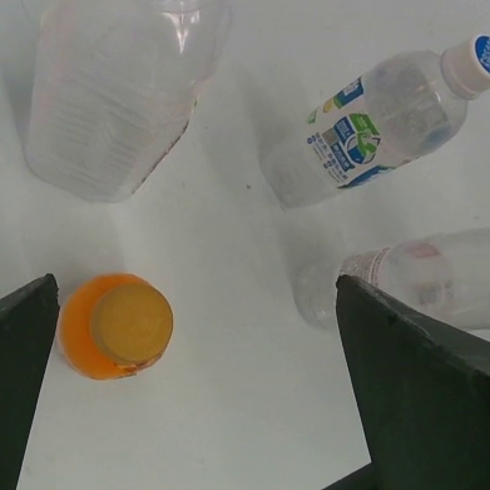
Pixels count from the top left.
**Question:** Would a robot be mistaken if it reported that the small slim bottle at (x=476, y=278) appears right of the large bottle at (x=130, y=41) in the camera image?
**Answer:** no

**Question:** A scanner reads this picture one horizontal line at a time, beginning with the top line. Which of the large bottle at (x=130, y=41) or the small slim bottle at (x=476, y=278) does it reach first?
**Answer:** the large bottle

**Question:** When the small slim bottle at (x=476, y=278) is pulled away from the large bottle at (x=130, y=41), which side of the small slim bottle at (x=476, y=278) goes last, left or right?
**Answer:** left

